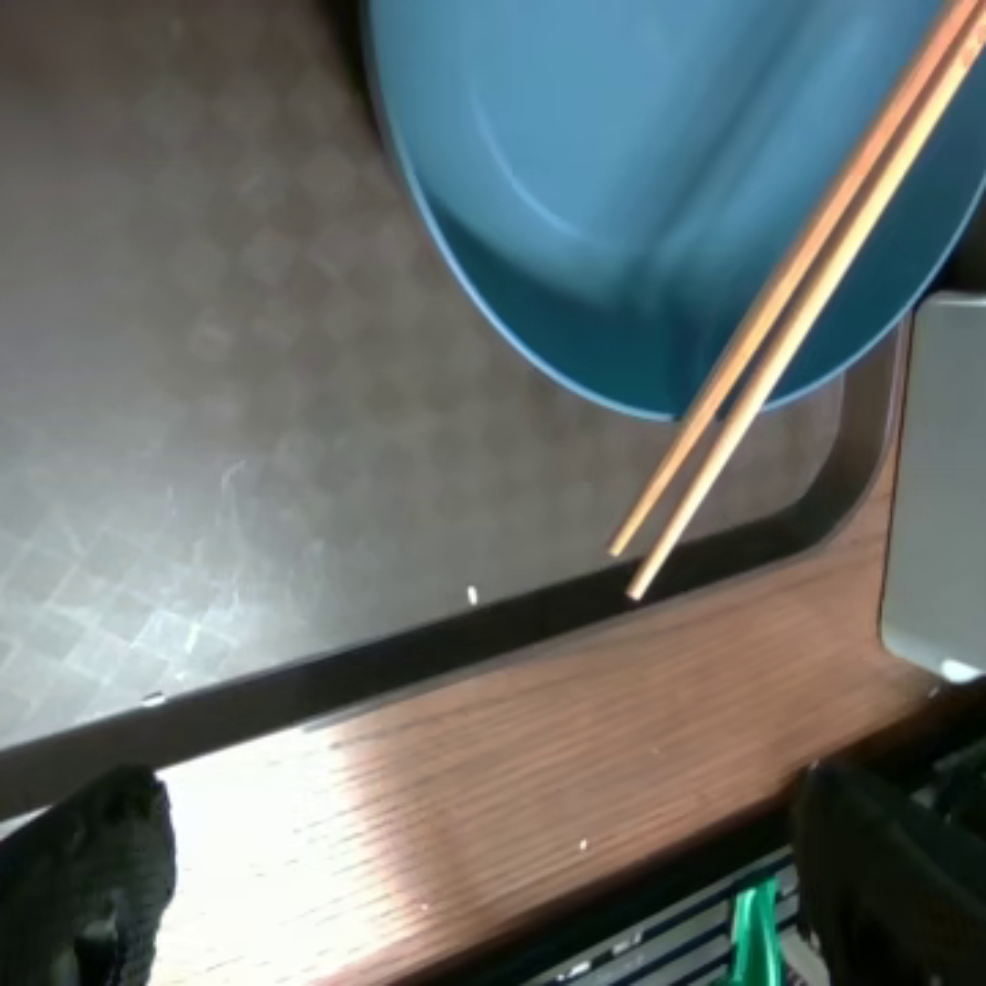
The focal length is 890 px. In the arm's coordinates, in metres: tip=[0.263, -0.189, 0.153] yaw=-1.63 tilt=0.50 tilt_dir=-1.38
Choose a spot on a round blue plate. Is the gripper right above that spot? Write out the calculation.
Round blue plate: at (623, 132)
Going straight down, the gripper lands at: (181, 440)
Gap right in the image ≈ 0.129 m
Gap up in the image ≈ 0.078 m
Image right, in the arm's axes = (cos(yaw), sin(yaw)) = (cos(-1.63), sin(-1.63)) = (-0.059, -0.998)
Image up, in the arm's axes = (-sin(yaw), cos(yaw)) = (0.998, -0.059)
Move = gap right × image right + gap up × image up = 0.129 × (-0.059, -0.998) + 0.078 × (0.998, -0.059) = (0.070, -0.133) m
Target = tip + move = (0.263, -0.189) + (0.070, -0.133) = (0.333, -0.322) m
Distance to move = √(0.070² + (-0.133)²) = 0.150 m
Lined up (within 0.02 m)? 0.150 ≥ 0.02, so no
